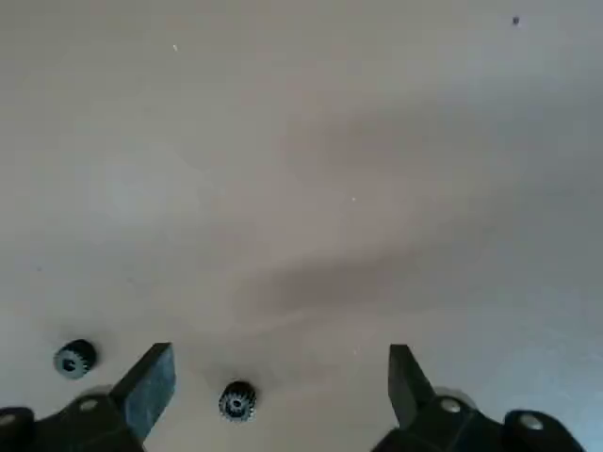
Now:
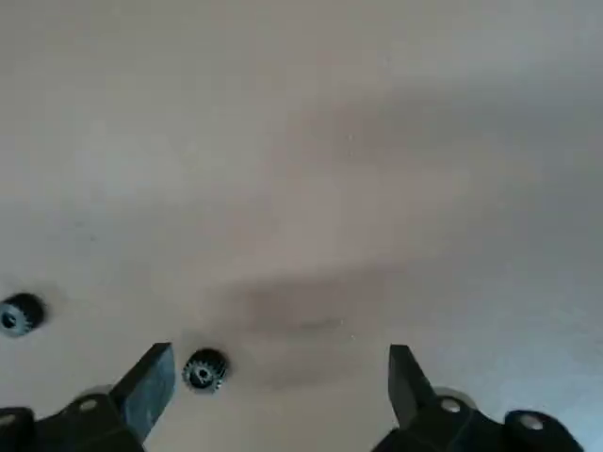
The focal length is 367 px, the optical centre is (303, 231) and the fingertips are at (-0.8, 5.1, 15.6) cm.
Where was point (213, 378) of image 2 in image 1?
[246, 407]
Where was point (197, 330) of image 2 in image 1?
[228, 362]
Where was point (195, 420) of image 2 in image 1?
[231, 445]
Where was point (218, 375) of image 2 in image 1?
[250, 404]
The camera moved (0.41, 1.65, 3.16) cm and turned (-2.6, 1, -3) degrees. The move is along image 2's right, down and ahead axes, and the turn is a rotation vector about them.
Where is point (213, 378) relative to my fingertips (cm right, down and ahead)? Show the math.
Same point in image 1: (246, 407)
Lens distortion: small
Without the rotation = (246, 407) rotated by (2.6, -1, 3) degrees = (232, 384)
Disparity in x = 232 - 213 = 19 px
Pixels from centre = 232 - 303 = -71 px
Depth = (focal length * move right - pixels from centre * move ahead) / disparity = (367 * 0.41 - (-71) * 3.16) / 19 = (150.47 - (-224.36)) / 19 = 374.83 / 19 = 19.7 cm
Right of the camera = (x - centre x) * depth / focal length = (213 - 303) * 19.7 / 367 = -4.8 cm
Down from the camera = (y - centre y) * depth / focal length = (378 - 231) * 19.7 / 367 = 7.9 cm
From the fingertips = (right, down, depth) - fingertips = (-4.8, 7.9, 19.7) - (-0.8, 5.1, 15.6) = (-4.0, 2.8, 4.1) cm
Would closing now pinch that exact spot? no
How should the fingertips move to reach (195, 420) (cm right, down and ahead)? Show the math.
Same point in image 1: (231, 445)
Lens distortion: small
Without the rotation = (231, 445) rotated by (2.6, -1, 3) degrees = (216, 420)
Disparity in x = 216 - 195 = 21 px
Pixels from centre = 216 - 303 = -87 px
Depth = (focal length * move right - pixels from centre * move ahead) / disparity = (367 * 0.41 - (-87) * 3.16) / 21 = (150.47 - (-274.92)) / 21 = 425.39 / 21 = 20.3 cm
Right of the camera = (x - centre x) * depth / focal length = (195 - 303) * 20.3 / 367 = -6.0 cm
Down from the camera = (y - centre y) * depth / focal length = (420 - 231) * 20.3 / 367 = 10.5 cm
From the fingertips = (right, down, depth) - fingertips = (-6.0, 10.5, 20.3) - (-0.8, 5.1, 15.6) = (-5.2, 5.4, 4.7) cm
Would closing now pinch that exact spot? no
